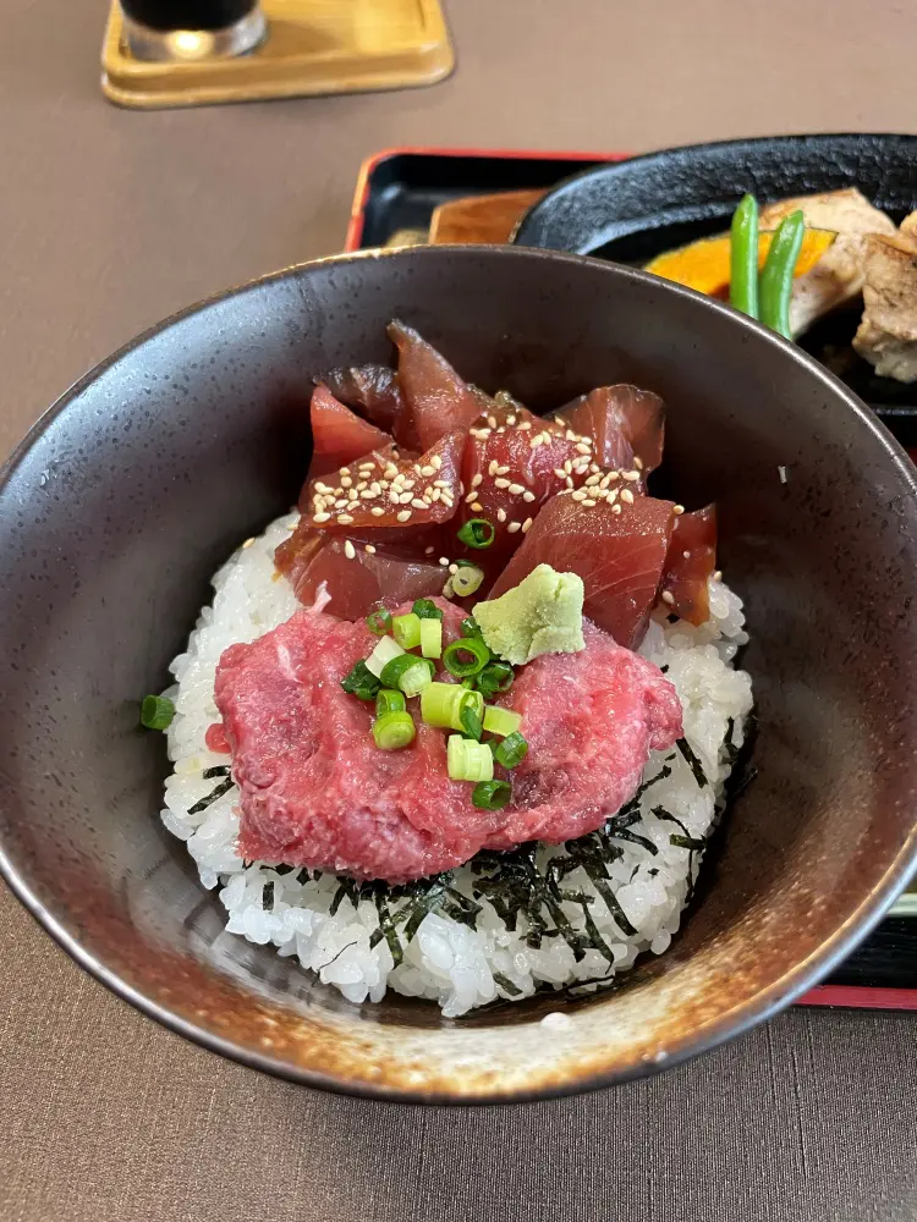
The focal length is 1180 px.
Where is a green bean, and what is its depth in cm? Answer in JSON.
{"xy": [781, 274], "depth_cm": 31.1}
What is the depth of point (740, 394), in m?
0.221
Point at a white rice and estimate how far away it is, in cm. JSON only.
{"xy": [446, 939], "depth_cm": 20.2}
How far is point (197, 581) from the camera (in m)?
0.240
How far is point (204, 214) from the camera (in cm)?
38.1
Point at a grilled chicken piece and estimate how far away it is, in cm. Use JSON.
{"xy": [840, 254], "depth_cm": 31.9}
